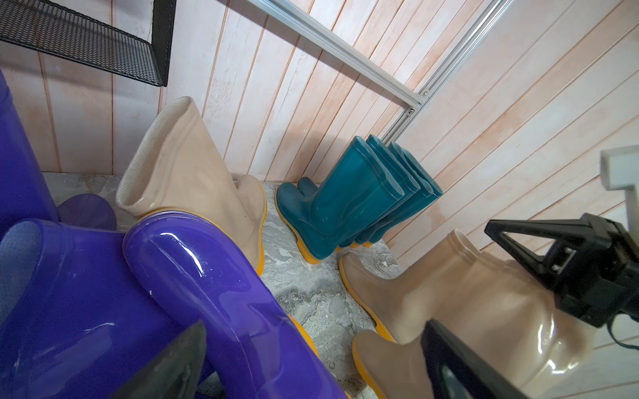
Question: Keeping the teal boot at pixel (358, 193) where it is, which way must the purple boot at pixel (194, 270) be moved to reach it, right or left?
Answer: Right

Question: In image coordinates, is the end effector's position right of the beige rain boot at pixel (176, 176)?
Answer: Yep

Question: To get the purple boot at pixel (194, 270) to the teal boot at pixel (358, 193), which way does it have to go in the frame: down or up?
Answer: Up

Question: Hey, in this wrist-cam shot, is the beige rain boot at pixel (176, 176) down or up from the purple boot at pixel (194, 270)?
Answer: Up

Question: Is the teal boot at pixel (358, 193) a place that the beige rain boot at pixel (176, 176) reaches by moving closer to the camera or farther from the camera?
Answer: Farther

